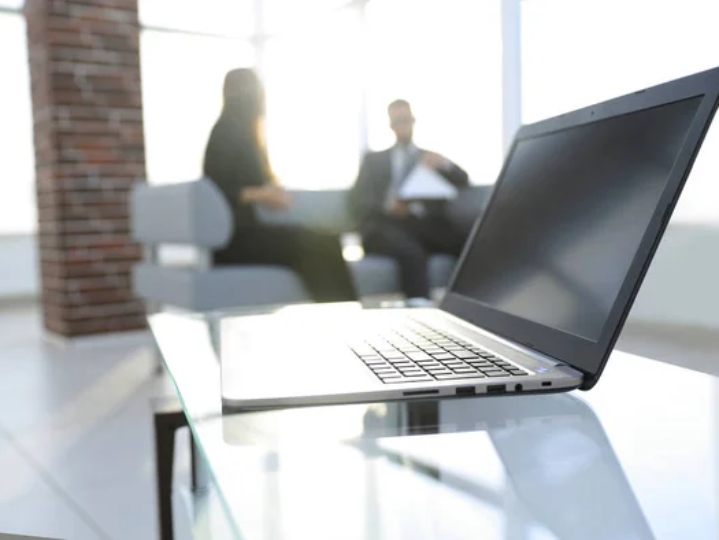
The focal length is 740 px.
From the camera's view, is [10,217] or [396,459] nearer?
[396,459]

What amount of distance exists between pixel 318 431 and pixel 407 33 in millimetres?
5567

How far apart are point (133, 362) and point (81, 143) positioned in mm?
1156

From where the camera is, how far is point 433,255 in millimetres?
3042

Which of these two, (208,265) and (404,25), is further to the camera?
(404,25)

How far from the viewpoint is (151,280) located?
2.93 m

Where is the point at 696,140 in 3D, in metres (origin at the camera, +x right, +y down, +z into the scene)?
(0.28, -0.11, 0.62)

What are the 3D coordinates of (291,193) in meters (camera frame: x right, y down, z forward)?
(-0.28, -0.31, 3.03)

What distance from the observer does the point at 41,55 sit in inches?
142

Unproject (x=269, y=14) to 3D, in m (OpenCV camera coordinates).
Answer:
(-0.83, -2.35, 6.78)

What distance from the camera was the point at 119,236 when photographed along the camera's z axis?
3.77 metres

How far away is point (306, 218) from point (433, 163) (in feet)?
1.93

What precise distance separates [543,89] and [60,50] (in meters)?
2.55

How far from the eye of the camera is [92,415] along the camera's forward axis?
7.91ft

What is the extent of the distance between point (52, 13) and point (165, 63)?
3002 mm

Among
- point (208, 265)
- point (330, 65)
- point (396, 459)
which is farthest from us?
point (330, 65)

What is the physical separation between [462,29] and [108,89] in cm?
273

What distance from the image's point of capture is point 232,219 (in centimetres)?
264

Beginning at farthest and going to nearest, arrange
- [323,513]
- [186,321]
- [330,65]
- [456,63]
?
[330,65]
[456,63]
[186,321]
[323,513]

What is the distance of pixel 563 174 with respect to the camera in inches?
33.7

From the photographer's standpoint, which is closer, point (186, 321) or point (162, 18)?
point (186, 321)

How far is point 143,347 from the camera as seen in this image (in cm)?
362

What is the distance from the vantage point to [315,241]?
2.65 metres
